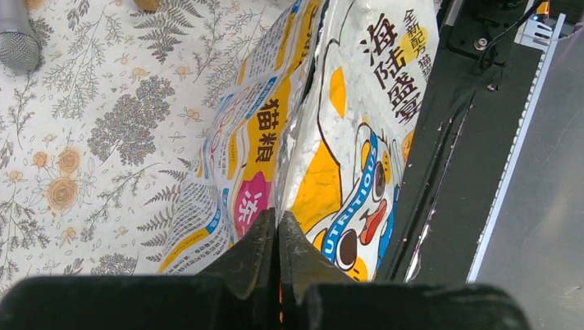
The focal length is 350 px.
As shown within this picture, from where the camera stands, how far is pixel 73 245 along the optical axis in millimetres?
410

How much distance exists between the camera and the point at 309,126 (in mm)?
153

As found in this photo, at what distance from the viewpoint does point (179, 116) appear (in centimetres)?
43.8

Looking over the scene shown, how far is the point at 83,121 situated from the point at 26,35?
12.8cm

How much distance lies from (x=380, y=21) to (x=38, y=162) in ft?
1.47

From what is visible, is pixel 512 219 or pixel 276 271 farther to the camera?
pixel 512 219

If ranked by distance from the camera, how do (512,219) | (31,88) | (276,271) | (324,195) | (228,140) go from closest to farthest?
(276,271) → (324,195) → (228,140) → (512,219) → (31,88)

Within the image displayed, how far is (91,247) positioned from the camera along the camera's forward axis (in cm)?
40.9

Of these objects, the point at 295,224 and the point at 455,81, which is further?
the point at 455,81

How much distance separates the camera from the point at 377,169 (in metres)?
0.22

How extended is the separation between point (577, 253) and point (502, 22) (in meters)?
0.28

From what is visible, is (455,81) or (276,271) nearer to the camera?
(276,271)

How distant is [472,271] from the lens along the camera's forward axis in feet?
1.25

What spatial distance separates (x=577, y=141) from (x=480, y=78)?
0.13m

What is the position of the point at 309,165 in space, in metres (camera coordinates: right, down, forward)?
(0.008, 0.000, 0.154)

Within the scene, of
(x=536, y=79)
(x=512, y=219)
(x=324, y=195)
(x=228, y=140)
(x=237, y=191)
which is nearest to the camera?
(x=324, y=195)

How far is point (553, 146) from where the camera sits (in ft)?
1.33

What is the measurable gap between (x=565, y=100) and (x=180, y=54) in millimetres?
468

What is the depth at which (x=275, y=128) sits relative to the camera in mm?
180

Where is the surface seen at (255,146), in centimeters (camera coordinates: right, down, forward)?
(-2.0, -1.0, 19.0)

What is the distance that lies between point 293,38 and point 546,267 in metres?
0.37

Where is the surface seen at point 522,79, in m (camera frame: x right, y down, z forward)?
(0.271, -0.101, 0.423)

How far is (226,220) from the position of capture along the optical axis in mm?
208
